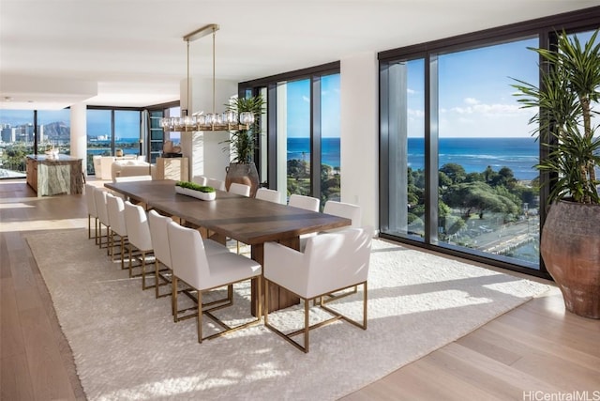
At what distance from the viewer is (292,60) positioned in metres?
6.71

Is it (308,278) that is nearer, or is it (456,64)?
(308,278)

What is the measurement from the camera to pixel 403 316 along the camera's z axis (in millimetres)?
3498

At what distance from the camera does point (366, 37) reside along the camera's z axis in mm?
5195

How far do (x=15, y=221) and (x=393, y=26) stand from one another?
658 cm

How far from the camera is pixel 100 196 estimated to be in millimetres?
5184

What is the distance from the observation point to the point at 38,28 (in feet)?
15.7

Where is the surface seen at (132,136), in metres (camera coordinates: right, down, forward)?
(-6.12, -2.33, 16.39)

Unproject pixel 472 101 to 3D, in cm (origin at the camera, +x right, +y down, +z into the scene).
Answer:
(203, -116, 528)

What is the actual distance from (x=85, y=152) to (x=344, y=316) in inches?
510

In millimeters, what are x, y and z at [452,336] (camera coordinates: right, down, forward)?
(1066, 951, 3135)

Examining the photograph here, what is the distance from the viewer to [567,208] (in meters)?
3.50

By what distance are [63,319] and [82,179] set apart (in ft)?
28.7

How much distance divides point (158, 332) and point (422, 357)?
1810 mm

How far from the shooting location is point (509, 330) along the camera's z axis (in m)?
3.26

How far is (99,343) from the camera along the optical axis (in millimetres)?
3000

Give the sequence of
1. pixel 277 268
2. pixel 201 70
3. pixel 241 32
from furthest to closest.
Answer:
pixel 201 70 → pixel 241 32 → pixel 277 268

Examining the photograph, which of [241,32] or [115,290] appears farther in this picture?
[241,32]

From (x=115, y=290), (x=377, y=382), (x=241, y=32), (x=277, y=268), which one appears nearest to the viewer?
(x=377, y=382)

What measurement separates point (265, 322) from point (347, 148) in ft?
12.2

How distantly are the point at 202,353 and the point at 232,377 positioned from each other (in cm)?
38

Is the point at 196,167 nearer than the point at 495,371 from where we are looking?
No

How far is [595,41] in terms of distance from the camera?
4.20m
